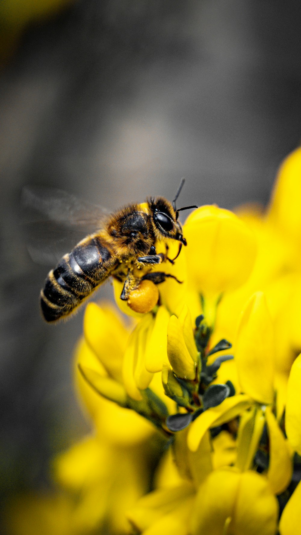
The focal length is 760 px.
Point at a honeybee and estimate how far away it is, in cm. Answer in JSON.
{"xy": [114, 255], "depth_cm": 6.3}
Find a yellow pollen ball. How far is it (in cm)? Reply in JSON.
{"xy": [143, 297], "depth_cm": 5.7}
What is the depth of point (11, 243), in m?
0.092
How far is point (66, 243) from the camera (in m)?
0.069
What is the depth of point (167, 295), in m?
0.058
